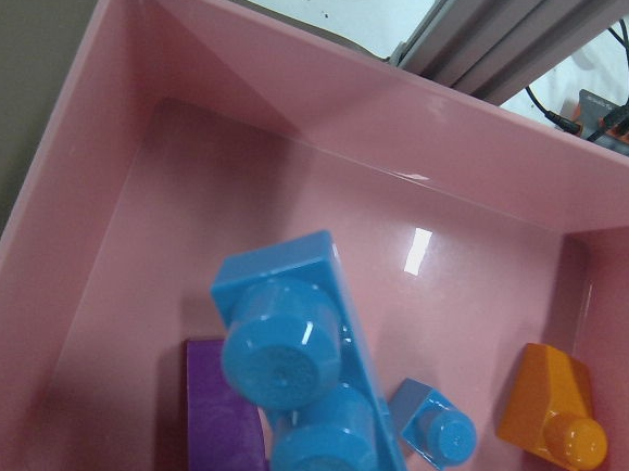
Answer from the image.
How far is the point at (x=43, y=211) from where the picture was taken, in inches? 8.1 inches from the camera.
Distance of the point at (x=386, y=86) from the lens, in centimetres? Roughly 23.0 centimetres.
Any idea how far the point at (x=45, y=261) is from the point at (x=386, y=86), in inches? roughly 6.7 inches
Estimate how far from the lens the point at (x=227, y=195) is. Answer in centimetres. Looks like 29.8 centimetres.
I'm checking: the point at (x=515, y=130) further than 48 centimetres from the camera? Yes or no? no
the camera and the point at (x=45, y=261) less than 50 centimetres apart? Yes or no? yes
